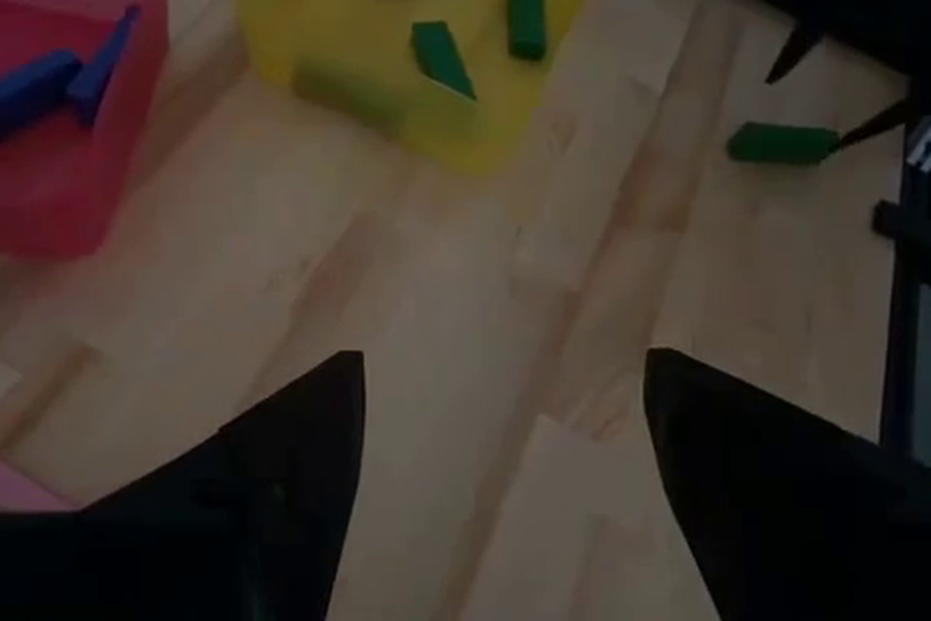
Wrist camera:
Prompt: If the dark green block @ (764,144) were in the middle of the frame, which direction, left or right, would the camera turn to put the blue block @ (2,106) there instead?
Response: left

Prompt: A gripper sweeps horizontally across the image from the right edge to the left edge. Which does it pass first, the blue block @ (2,106) or the dark green block @ (764,144)?
Response: the dark green block

